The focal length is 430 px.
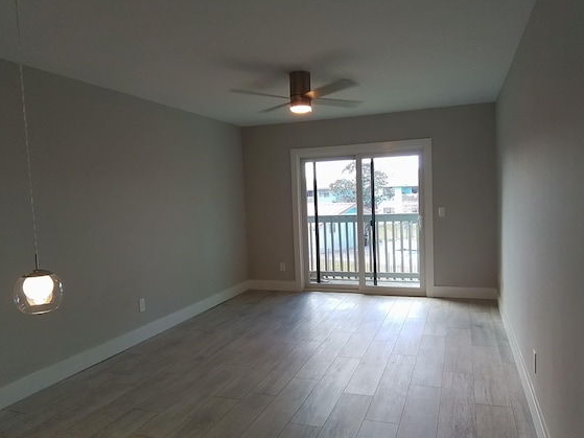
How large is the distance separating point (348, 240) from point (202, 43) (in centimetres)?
372

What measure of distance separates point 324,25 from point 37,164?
2.27 meters

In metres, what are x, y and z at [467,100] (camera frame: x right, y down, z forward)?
(1.99, -1.34, 4.96)

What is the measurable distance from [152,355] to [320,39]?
9.54ft

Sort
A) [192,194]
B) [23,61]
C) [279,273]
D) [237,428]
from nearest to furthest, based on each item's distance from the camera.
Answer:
1. [237,428]
2. [23,61]
3. [192,194]
4. [279,273]

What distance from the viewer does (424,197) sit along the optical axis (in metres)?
5.42

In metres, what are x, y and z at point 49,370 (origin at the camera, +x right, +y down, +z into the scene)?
(-1.83, 1.14, 3.25)

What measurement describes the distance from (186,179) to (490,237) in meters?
3.62

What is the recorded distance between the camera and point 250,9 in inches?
92.8

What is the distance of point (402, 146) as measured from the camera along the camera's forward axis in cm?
545

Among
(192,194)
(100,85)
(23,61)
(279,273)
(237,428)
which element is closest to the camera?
(237,428)

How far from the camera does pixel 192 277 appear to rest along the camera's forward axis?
4.98 meters

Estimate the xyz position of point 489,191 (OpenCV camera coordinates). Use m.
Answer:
(2.33, -0.32, 5.13)

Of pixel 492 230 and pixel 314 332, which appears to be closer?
pixel 314 332

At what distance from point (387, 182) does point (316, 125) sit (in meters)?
1.20

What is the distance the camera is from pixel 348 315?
188 inches

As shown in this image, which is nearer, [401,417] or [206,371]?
[401,417]

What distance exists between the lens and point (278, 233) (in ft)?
20.1

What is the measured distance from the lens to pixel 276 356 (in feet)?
11.9

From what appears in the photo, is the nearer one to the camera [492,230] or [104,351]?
[104,351]

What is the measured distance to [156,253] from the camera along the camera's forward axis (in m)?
4.41

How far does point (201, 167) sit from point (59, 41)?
2567 mm

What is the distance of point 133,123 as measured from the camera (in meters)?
4.14
